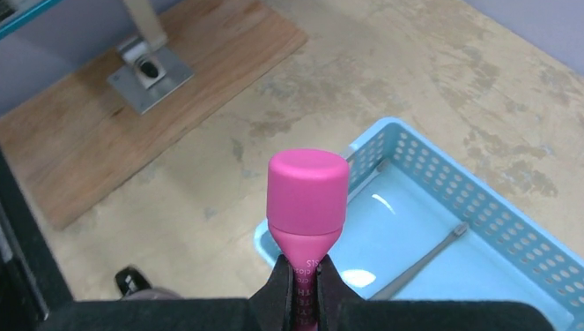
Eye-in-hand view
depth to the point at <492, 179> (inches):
18
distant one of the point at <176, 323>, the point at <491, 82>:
point at <491, 82>
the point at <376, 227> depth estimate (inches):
18
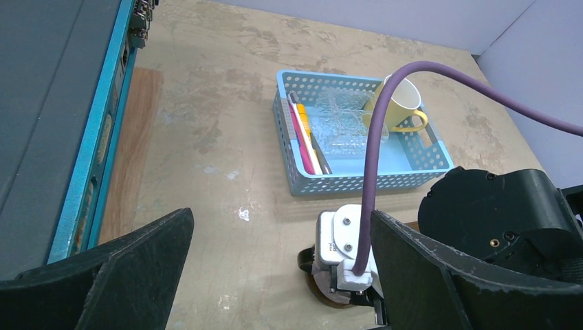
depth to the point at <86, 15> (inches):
6
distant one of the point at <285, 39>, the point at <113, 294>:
point at <285, 39>
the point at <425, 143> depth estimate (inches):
25
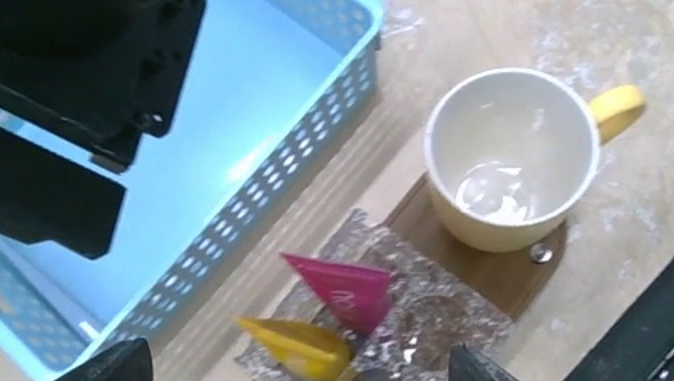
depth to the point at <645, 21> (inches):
19
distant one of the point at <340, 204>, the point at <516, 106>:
point at <340, 204>
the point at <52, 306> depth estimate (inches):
18
